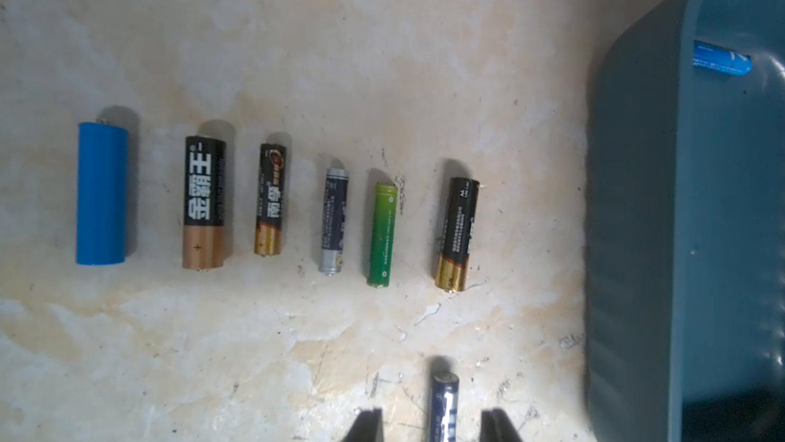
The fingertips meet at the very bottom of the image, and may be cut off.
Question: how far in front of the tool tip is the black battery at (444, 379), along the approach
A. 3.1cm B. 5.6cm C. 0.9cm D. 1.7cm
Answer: B. 5.6cm

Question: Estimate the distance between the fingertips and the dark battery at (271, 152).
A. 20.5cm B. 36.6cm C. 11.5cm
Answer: C. 11.5cm

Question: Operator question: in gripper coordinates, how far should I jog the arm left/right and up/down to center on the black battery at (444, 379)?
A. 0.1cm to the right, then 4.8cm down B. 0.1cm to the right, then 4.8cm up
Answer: A. 0.1cm to the right, then 4.8cm down

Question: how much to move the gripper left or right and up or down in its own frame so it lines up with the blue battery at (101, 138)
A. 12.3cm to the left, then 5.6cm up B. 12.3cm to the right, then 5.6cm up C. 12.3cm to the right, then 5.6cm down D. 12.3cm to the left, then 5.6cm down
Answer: A. 12.3cm to the left, then 5.6cm up

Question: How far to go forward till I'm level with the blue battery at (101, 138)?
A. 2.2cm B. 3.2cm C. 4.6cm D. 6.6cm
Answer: D. 6.6cm

